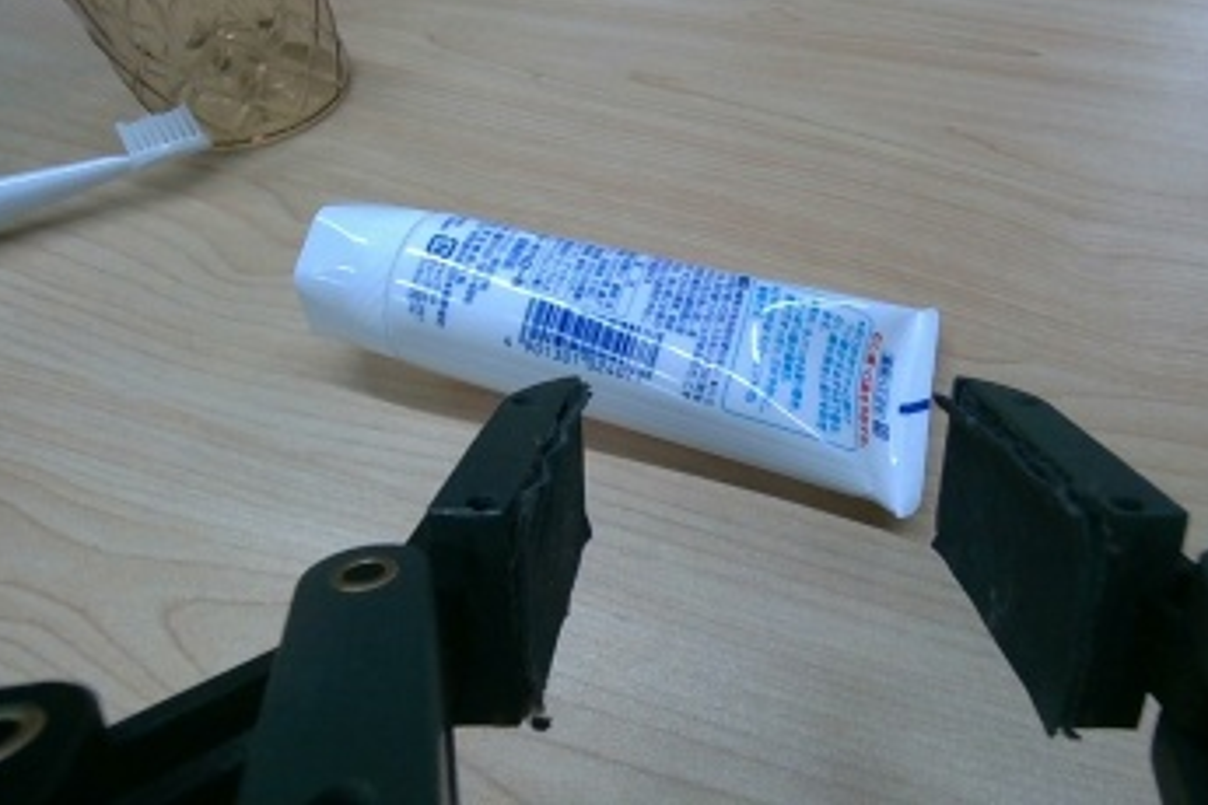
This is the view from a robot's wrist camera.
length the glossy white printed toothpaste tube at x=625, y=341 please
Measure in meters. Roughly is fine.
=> It measures roughly 0.15 m.
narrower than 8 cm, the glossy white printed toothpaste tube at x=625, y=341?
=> Yep
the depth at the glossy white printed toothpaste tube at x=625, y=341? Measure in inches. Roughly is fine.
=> Approximately 7 in.
